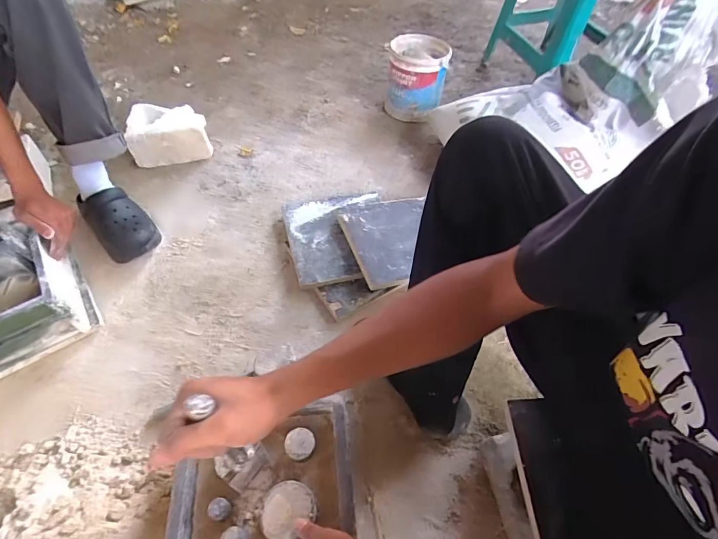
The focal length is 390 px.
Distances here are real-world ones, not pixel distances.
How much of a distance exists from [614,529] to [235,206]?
92.2 cm

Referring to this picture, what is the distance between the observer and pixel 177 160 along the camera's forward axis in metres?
1.030

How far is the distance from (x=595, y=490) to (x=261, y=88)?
1.310 metres

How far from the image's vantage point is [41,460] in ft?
2.065

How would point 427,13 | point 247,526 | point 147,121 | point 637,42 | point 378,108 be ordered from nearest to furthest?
point 247,526
point 637,42
point 147,121
point 378,108
point 427,13

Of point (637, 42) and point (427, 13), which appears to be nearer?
point (637, 42)

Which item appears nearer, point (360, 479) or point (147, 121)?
point (360, 479)

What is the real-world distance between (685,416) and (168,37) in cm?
178.9

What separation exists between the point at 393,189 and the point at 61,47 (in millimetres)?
725

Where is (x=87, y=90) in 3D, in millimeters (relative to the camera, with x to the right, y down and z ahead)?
(-489, -322, 703)

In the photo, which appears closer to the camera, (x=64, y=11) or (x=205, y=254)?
(x=64, y=11)

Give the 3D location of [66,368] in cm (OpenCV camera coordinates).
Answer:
(-54.0, 18.3, 72.1)

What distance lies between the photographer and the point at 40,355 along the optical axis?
0.723 metres

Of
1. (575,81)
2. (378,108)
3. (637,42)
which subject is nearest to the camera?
(637,42)

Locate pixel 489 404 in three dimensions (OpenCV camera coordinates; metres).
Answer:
(0.241, 0.249, 0.722)

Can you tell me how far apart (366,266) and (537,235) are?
0.505 m

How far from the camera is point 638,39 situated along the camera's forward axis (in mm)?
765

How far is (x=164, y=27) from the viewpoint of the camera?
147.2cm

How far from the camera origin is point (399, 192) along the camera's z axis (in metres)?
1.051

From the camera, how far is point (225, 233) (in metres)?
0.915

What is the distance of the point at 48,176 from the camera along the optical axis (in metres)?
1.006

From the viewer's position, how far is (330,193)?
103.0 cm

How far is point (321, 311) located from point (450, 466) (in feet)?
1.227
